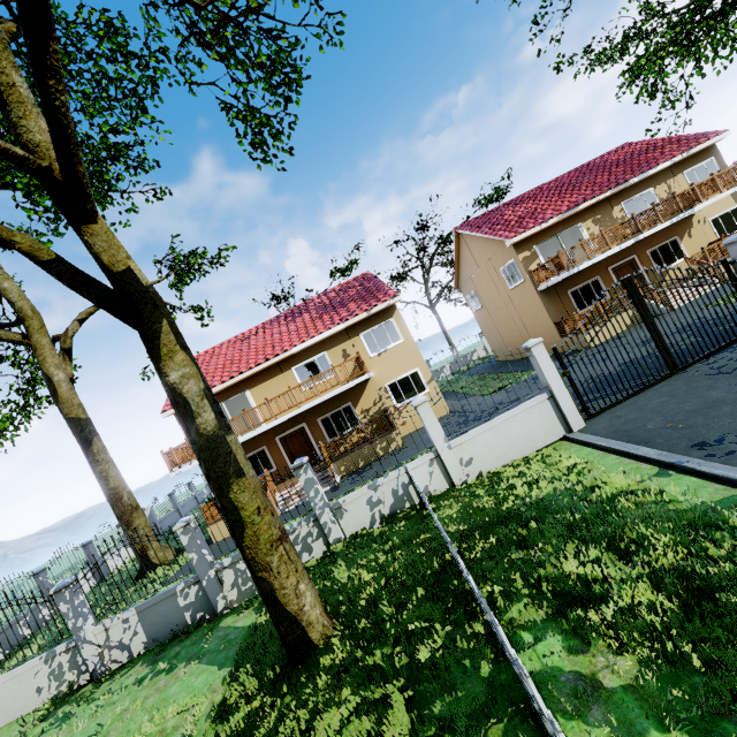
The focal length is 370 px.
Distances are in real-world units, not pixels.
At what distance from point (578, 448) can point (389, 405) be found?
11.7 metres

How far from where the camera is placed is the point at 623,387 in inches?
385

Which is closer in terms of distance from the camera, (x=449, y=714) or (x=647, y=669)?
(x=647, y=669)

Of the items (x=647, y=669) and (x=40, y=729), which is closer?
(x=647, y=669)

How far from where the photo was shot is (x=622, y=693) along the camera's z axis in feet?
10.3

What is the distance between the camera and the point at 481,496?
8.02m

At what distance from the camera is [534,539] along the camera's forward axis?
5.76 m

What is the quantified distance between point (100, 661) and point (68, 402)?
12055 mm

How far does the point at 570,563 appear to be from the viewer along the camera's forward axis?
4922mm

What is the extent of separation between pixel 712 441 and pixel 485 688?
559 centimetres

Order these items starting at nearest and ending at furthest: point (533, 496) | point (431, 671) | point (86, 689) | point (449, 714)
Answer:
point (449, 714) < point (431, 671) < point (533, 496) < point (86, 689)

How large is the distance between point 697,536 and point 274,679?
605cm

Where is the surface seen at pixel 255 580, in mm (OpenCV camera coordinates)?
(-1751, 3279, 5688)

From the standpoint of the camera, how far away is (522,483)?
7918mm

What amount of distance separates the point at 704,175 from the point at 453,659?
27.9 metres

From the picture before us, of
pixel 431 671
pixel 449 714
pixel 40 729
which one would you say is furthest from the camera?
pixel 40 729

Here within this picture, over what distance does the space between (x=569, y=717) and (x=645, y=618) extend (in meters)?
1.24

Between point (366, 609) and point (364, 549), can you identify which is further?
point (364, 549)

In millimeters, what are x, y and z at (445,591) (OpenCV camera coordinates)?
(1143, 3326, 5500)

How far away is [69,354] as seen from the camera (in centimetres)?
1823

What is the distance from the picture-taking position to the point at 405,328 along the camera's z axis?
64.7ft

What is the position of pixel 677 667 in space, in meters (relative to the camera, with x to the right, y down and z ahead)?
(2.64, 2.55, 3.14)

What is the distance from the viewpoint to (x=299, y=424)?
19375mm
